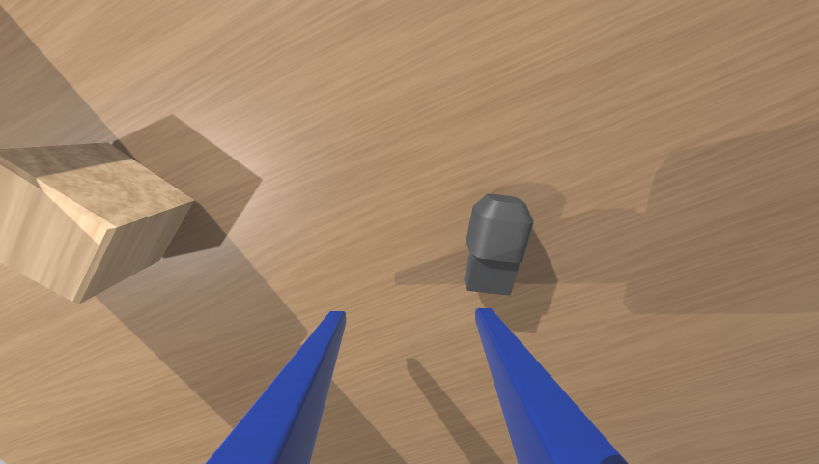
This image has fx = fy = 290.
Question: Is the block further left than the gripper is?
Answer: Yes.

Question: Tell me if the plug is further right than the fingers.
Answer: Yes.

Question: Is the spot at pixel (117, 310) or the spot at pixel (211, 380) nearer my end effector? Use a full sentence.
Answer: The hand is nearer to either the spot at pixel (117, 310) or the spot at pixel (211, 380), and that one is the spot at pixel (211, 380).

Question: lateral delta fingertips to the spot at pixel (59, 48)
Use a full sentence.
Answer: The left-right offset of the spot at pixel (59, 48) with respect to the end effector is 12.7 centimeters left.

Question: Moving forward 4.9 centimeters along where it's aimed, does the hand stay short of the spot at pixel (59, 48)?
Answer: No.

